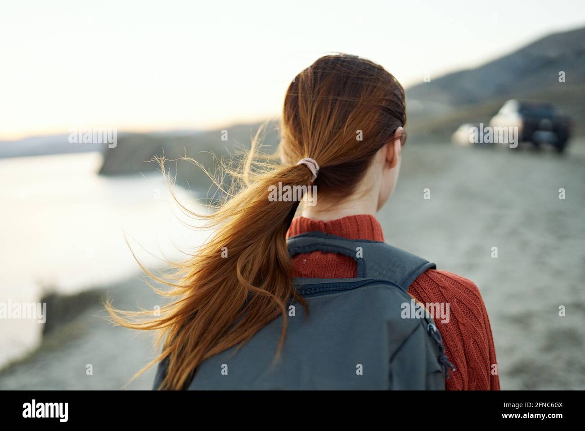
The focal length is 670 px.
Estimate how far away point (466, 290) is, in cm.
90.5
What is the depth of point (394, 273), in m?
0.87
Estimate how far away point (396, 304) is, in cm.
81.6
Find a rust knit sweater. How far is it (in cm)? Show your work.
Pixel: (423, 288)
Edges: (300, 216), (498, 378)
Span in pixels = √((498 − 300)² + (378 − 216)²) = 256 px
Physical span ≈ 34.3 cm
Distance from the camera = focal length × physical span / span in pixels = 670 × 34.3 / 256 = 89.8 cm
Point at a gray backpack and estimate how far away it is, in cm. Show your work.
Pixel: (339, 330)
Edges: (154, 386), (434, 267)
Span in pixels = √((434 − 154)² + (386 − 267)²) = 304 px
Physical span ≈ 37.5 cm
Distance from the camera = focal length × physical span / span in pixels = 670 × 37.5 / 304 = 82.6 cm
